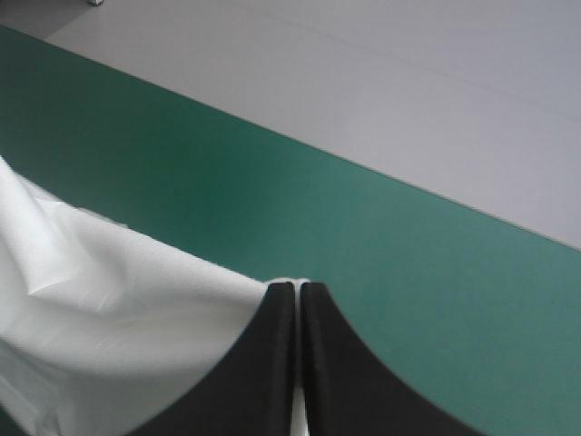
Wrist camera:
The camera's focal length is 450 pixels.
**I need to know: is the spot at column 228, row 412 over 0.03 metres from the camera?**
Yes

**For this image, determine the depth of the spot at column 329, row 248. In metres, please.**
About 0.587 metres

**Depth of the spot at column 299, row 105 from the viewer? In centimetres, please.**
About 79.4 centimetres

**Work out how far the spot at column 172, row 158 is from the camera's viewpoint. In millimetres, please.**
About 655 millimetres

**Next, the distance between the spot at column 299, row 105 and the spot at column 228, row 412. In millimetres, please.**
About 755 millimetres

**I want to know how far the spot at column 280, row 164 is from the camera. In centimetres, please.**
About 67.4 centimetres

